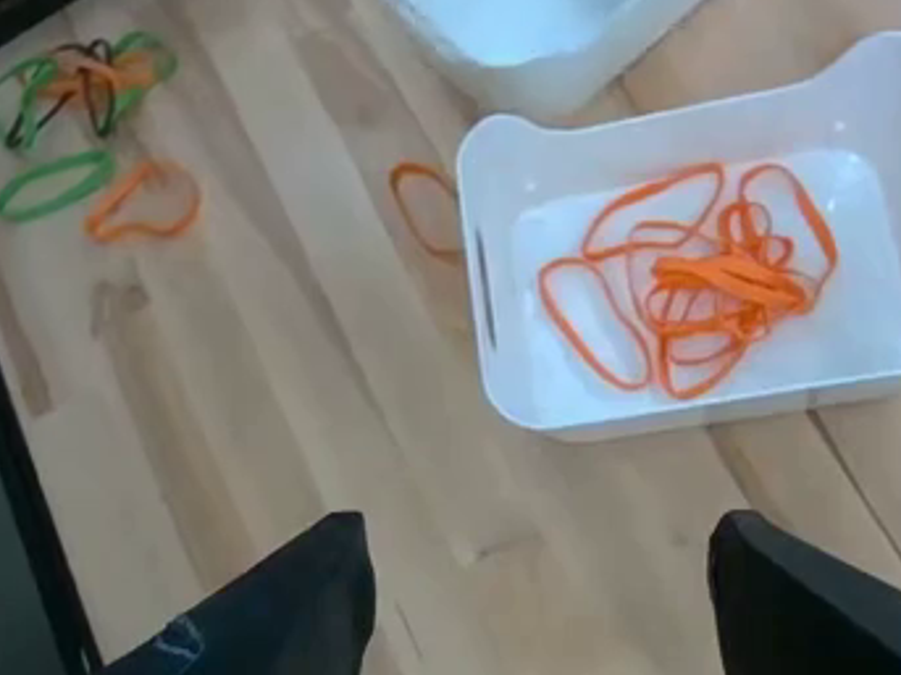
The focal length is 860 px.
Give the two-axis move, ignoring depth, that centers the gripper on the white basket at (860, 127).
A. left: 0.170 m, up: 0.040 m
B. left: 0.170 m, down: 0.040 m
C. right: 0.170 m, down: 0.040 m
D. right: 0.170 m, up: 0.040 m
D

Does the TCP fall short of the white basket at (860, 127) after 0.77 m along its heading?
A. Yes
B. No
B

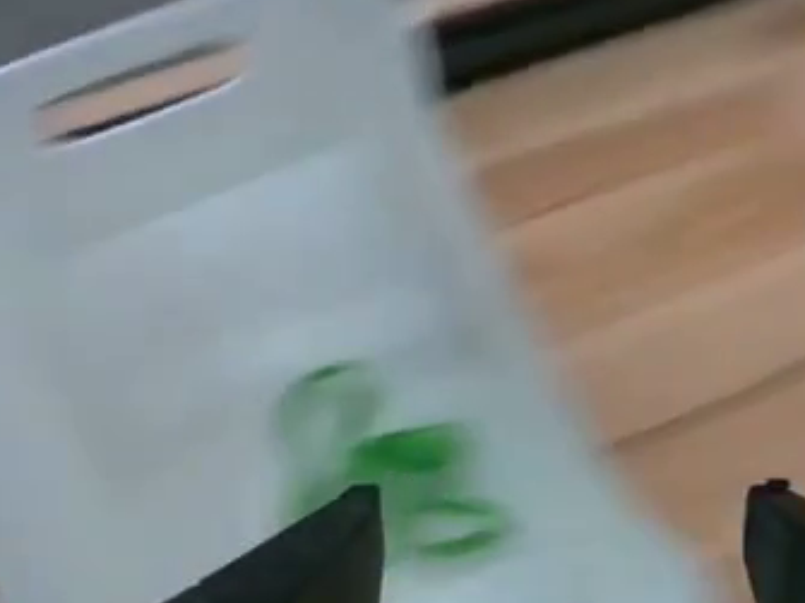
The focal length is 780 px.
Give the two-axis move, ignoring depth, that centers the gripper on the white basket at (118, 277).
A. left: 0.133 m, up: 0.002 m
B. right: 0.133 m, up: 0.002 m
A

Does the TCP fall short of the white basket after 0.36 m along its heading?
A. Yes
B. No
B

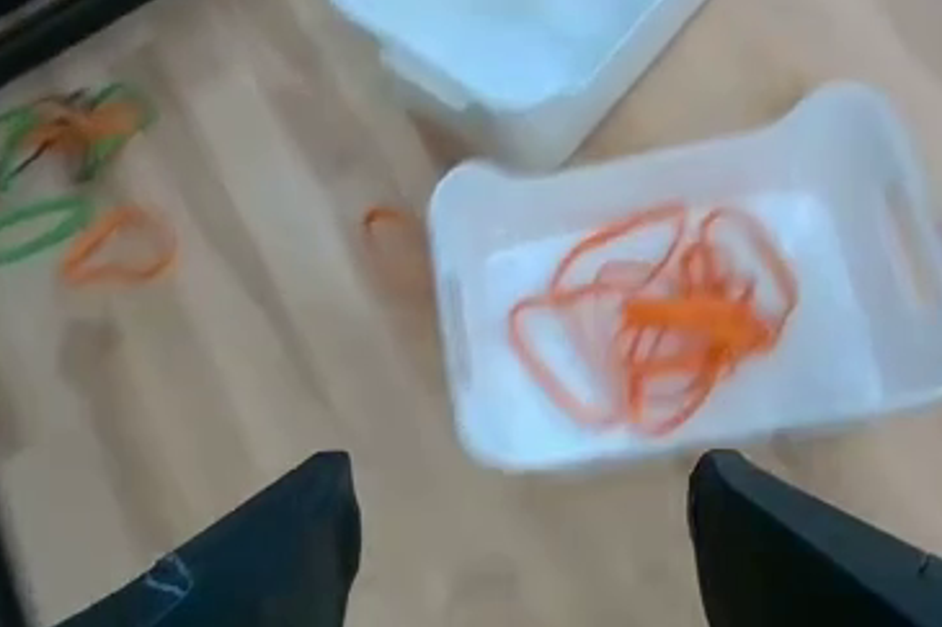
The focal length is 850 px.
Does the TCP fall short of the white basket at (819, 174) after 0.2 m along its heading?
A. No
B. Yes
B

